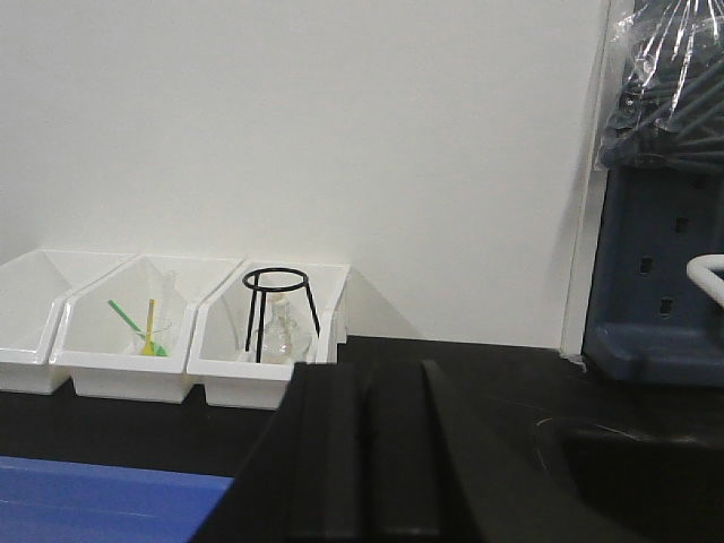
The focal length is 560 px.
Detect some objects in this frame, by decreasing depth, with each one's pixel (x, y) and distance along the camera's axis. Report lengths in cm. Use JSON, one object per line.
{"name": "white plastic bin", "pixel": [35, 286], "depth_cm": 81.3}
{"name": "blue plastic panel", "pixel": [648, 321], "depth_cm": 76.3}
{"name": "black metal ring stand", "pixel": [250, 279], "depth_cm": 73.8}
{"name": "clear plastic bottle", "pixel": [284, 342], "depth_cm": 70.5}
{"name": "white plastic bin", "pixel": [97, 348], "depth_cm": 69.5}
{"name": "clear plastic bag", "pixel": [669, 110], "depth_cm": 62.6}
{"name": "white plastic bin", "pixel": [230, 376], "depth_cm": 61.0}
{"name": "white curved tube", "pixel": [701, 269], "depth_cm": 57.4}
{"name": "blue plastic panel", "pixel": [42, 501], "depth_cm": 49.1}

